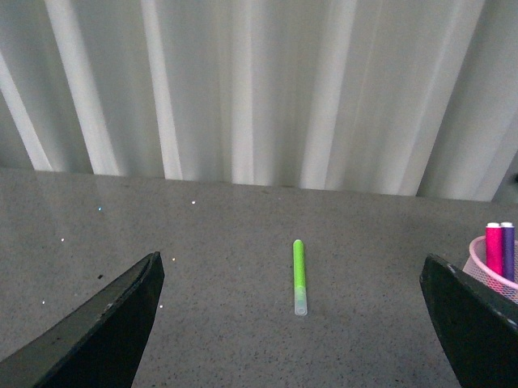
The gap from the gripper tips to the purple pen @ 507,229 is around 400 millimeters.
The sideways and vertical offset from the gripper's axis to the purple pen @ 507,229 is 287 millimeters right and 153 millimeters down.
